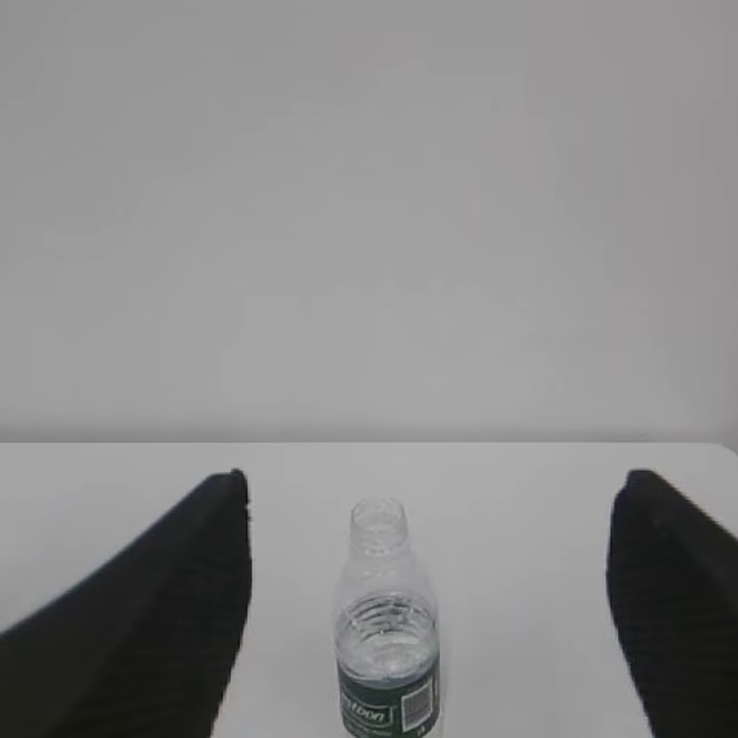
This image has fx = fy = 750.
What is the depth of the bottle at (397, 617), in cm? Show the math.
True size ≈ 5.7 cm
Edges: (334, 621), (437, 616)
Size in pixels = √((437 − 334)² + (621 − 616)²) = 103 px
Depth = focal length × true size / size in pixels = 750 × 5.7 / 103 = 41.5 cm
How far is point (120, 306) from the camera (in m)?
0.68
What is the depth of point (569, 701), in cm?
48.3
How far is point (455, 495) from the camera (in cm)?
65.6
